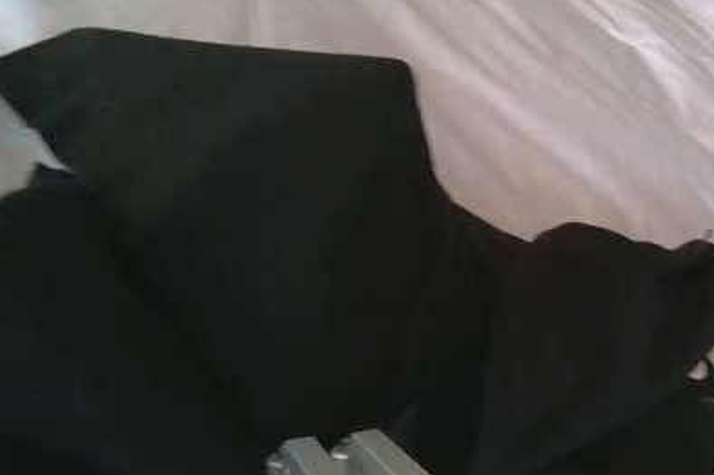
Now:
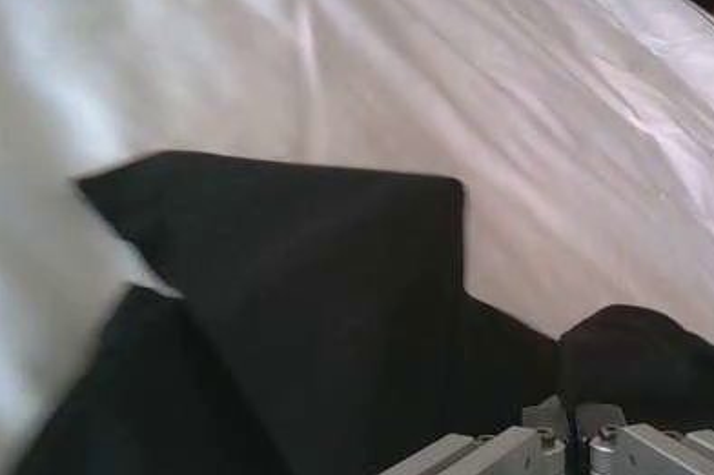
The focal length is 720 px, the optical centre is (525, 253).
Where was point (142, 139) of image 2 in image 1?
[60, 25]
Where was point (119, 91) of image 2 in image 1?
out of view
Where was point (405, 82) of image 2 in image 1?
out of view
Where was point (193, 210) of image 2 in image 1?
[111, 91]
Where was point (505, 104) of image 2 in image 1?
[474, 11]
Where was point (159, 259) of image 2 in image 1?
[72, 142]
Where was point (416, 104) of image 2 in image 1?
[374, 7]
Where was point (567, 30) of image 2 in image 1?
out of view
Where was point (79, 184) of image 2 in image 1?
out of view
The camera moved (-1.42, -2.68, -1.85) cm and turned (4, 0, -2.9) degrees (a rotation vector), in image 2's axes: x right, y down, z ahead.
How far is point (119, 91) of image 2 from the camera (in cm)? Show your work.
Same point in image 1: out of view, so can't triangulate
Estimated depth ≈ 30.7 cm
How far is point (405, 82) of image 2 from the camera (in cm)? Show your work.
Same point in image 1: out of view, so can't triangulate
Estimated depth ≈ 48.0 cm
